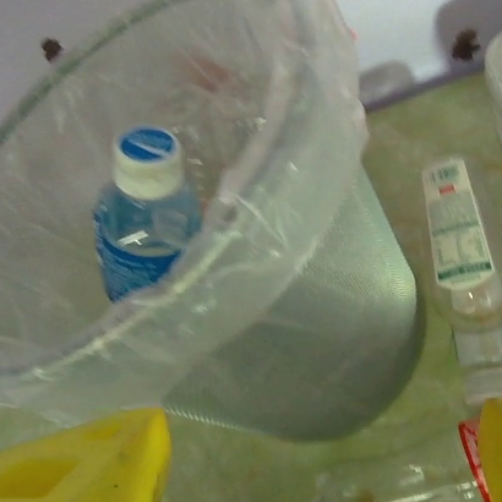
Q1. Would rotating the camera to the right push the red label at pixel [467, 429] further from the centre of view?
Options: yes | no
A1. no

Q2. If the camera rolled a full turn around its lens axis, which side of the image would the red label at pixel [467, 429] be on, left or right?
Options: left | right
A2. right

